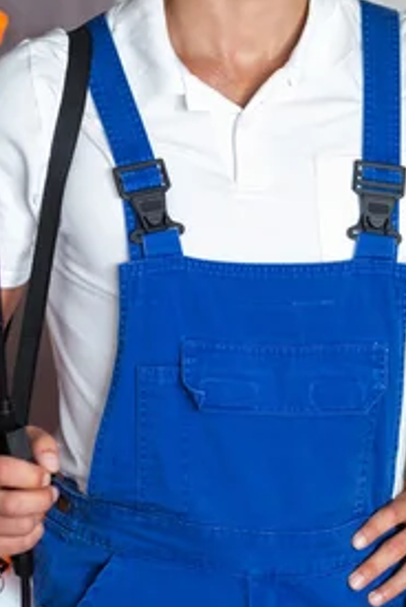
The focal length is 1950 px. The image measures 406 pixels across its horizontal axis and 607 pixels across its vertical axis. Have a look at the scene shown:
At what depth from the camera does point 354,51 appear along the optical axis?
182cm

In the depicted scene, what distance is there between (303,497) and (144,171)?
314mm

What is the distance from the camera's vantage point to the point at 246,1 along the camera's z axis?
71.7 inches

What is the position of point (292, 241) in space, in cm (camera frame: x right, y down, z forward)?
(8, -5, 171)

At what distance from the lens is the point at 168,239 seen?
1.68m

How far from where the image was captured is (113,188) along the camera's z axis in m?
1.71

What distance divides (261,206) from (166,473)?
0.25 metres

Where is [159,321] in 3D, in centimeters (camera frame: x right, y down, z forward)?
(-4, 2, 168)

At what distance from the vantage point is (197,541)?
1666mm

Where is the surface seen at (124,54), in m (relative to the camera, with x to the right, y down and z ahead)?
(-0.07, -0.23, 1.79)

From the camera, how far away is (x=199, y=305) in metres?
1.68

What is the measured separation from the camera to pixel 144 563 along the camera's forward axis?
168 cm

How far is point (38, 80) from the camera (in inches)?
68.3

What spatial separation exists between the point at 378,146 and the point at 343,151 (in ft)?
0.11

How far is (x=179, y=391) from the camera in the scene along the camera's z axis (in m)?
1.67

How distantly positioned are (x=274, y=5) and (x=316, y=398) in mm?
391

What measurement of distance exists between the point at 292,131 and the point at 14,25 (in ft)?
6.01

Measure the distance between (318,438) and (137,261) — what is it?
22cm
